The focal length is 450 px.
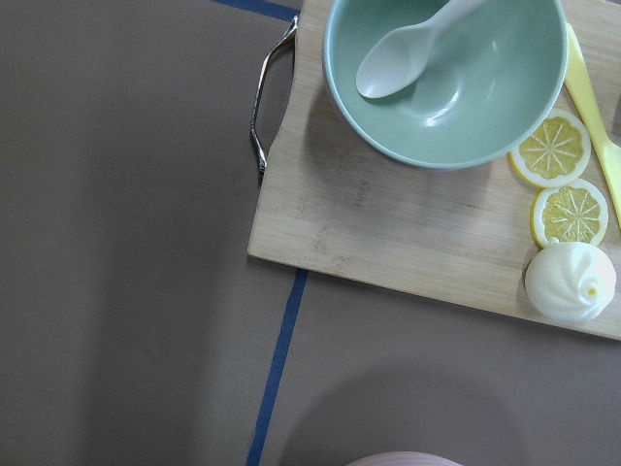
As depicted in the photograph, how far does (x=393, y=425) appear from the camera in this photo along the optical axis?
0.347m

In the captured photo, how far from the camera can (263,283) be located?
1.107 ft

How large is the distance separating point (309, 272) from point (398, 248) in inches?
2.71

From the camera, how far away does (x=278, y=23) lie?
0.327m

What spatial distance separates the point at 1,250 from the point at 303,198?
0.226m

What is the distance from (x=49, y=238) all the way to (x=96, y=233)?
0.035 m

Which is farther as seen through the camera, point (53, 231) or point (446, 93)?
point (53, 231)

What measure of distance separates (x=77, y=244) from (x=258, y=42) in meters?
0.200

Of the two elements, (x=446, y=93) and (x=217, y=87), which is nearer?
(x=446, y=93)

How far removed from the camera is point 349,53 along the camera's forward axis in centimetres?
28.6

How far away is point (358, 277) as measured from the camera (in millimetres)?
334

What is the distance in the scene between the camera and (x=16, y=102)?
325 mm

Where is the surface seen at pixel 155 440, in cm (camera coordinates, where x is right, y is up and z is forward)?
(-11.9, -15.9, 34.2)

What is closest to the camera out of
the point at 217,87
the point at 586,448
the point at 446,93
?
the point at 446,93

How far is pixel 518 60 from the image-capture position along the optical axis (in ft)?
0.920

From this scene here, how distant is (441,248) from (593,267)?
0.103 m

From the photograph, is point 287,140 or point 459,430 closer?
point 287,140

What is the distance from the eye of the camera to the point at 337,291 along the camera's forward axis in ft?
1.113

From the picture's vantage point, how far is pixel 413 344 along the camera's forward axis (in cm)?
34.3

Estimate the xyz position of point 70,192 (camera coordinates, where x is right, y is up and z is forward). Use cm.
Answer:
(-17.7, 2.9, 32.9)

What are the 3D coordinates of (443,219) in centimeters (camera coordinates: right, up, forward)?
(9.8, 0.9, 33.3)

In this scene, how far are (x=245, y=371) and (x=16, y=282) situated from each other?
0.182 m

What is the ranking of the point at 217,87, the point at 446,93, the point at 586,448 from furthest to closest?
the point at 586,448 > the point at 217,87 > the point at 446,93
